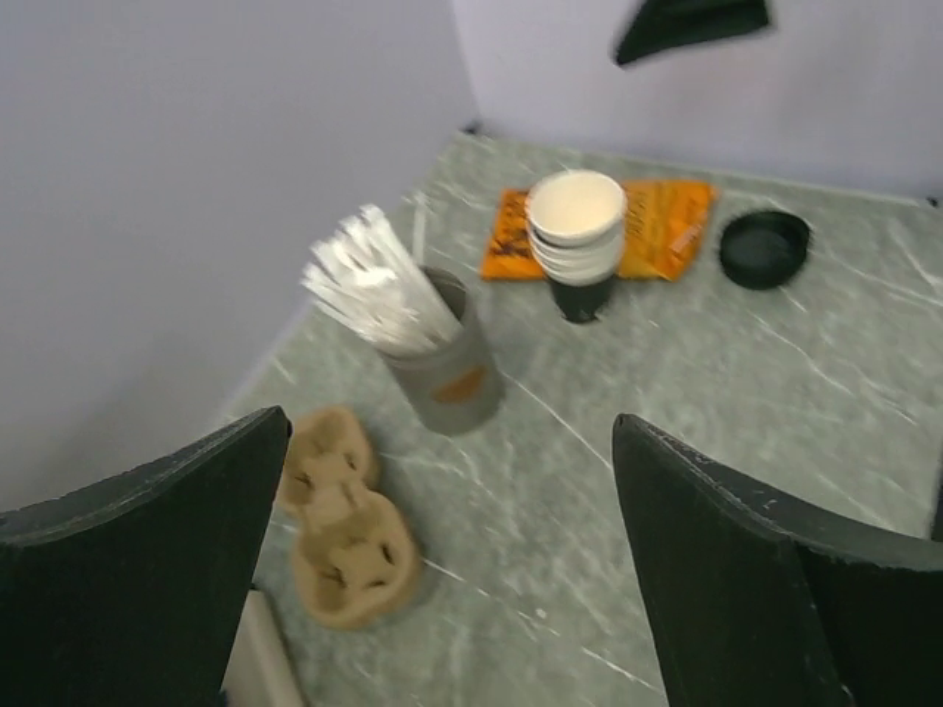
**Question:** How far are the gripper fingertips from the takeout coffee cup near (578, 205)? Use a full sentence.
**Answer:** Measured at the fingertips, my distance to the takeout coffee cup near (578, 205) is 44 centimetres.

**Question:** What distance is the grey straw holder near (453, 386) from the robot's fingertips? Use a full sentence.
**Answer:** The grey straw holder sits 40 centimetres from the gripper's fingertips.

